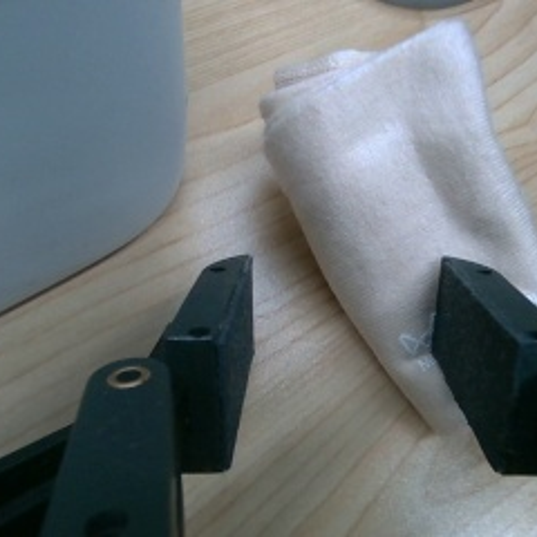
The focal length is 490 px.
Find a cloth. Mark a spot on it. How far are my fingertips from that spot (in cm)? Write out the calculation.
Where the fingertips would meet: pixel (341, 301), depth: about 11.4 cm
Cloth: pixel (392, 173), depth: about 10.4 cm
Ahead = object depth - fingertip depth = 10.4 - 11.4 = -1.0 cm
Right of the fingertips: about 1.0 cm
Down from the fingertips: about -2.8 cm
Distance = sqrt(ahead^2 + right^2 + down^2) = sqrt((-1.0)^2 + 1.0^2 + (-2.8)^2) = 3.1 cm
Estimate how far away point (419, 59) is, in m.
0.101
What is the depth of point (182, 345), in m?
0.072
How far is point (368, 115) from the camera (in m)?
0.103
